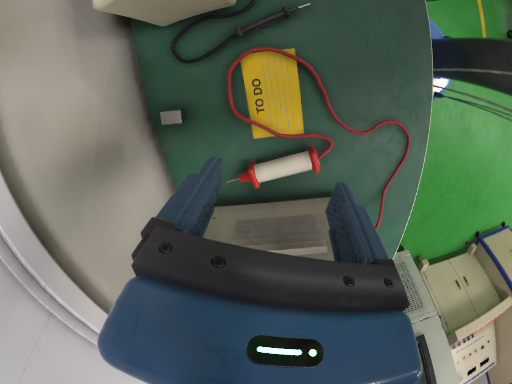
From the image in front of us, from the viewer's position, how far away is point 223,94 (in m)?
0.277

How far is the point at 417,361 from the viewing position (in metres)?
0.033

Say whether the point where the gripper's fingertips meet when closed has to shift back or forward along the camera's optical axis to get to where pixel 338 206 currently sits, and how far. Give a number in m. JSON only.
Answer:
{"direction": "back", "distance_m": 0.021}

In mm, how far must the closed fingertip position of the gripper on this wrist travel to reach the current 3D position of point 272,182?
197

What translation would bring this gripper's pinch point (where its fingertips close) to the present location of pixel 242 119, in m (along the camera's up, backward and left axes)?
(0.101, -0.135, 0.036)

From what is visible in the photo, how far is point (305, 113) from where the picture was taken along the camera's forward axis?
0.283 m

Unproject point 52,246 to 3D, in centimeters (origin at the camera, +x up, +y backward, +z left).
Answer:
(-5.3, -12.6, 19.6)

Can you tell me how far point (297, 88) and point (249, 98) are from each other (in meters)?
0.070

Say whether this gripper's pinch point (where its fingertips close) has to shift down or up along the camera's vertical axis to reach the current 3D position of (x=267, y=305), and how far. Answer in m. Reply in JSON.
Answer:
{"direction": "down", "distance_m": 0.037}

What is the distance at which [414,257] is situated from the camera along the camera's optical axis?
1.516 m

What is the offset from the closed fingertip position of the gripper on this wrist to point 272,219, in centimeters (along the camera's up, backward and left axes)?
(-4.6, -15.5, -0.9)

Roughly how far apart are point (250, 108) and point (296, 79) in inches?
3.10

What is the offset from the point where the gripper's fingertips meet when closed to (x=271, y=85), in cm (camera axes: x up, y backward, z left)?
(14.4, -11.1, -0.6)

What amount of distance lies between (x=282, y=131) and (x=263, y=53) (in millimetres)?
119

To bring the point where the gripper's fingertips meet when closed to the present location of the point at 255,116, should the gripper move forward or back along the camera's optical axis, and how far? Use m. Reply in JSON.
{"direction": "forward", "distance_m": 0.137}

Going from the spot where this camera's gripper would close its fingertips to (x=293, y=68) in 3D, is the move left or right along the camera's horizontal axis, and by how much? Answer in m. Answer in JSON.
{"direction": "right", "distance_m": 0.036}

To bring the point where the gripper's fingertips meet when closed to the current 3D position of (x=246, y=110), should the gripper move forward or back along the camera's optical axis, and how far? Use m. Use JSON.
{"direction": "forward", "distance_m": 0.135}

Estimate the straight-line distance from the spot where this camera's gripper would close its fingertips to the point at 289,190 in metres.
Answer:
0.207

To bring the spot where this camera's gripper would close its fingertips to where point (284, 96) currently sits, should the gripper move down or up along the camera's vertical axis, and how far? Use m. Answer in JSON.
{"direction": "up", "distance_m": 0.131}

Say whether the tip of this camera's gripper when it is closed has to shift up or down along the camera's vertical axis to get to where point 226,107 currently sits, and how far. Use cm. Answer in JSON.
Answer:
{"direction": "up", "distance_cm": 12.0}
